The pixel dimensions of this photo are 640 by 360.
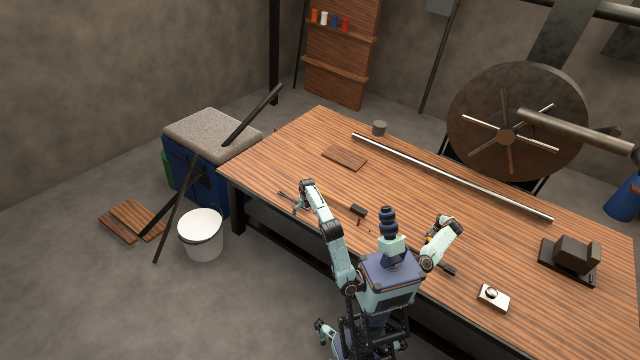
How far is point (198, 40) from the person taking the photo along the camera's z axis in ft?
14.288

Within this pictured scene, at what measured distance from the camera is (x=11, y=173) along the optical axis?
3.260 meters

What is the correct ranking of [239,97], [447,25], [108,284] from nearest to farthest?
[108,284]
[447,25]
[239,97]

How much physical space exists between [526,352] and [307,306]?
161.4 cm

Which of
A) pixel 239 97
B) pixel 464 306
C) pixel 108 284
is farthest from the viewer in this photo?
pixel 239 97

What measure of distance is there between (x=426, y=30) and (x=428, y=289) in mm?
4209

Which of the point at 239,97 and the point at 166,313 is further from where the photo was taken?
the point at 239,97

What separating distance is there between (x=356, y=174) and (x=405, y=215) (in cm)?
58.3

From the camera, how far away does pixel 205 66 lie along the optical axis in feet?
15.189

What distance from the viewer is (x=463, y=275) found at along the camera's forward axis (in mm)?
2296

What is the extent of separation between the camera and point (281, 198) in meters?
2.680

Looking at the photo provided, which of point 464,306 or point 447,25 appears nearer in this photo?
point 464,306

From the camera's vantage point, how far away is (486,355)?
2.736m

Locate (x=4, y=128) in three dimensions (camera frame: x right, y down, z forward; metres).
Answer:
(-2.856, -0.466, 3.058)

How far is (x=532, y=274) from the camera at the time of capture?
2.360 m

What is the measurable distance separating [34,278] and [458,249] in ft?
11.330

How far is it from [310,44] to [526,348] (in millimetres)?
4842

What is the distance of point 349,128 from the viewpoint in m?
3.569

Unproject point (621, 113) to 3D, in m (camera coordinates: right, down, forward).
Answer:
(3.789, -0.836, 4.245)

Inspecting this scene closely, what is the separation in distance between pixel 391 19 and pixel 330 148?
3177 millimetres

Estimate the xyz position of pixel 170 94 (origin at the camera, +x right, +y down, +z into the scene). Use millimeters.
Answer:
(-1930, -1104, 4360)

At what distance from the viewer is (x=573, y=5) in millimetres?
2582
